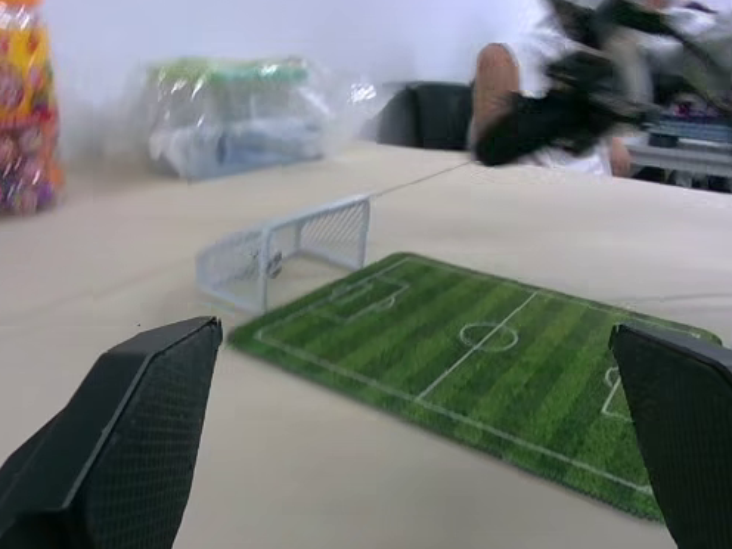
Which one is more in the foreground, pixel (112, 120) or pixel (712, 298)? Reply in plain English.
Answer:
Pixel (712, 298) is nearer the lens.
what is distance of pixel (641, 403) to the camera
Reply in plain English.
Answer:
Approximately 3.6 in.
Which is farther from the spot the photo was taken from, pixel (239, 101) or pixel (729, 400)? Reply in plain English.
Answer:
My answer is pixel (239, 101).
What's the distance from my viewpoint to pixel (709, 458)? Reply in plain English.
Answer:
Pixel (709, 458) sits about 2.8 in away.
Camera distance of pixel (357, 216)? Reply in plain English.
Answer:
Estimated at 20.1 in.
I'm wondering how far pixel (641, 403) is from pixel (709, 458). Reply in plain English.
Answer:
Straight line: 0.8 in.
How far apart are pixel (729, 400) and pixel (357, 216) in real space, point to point? Reply in plain English.
Answer:
It comes to 17.7 in.
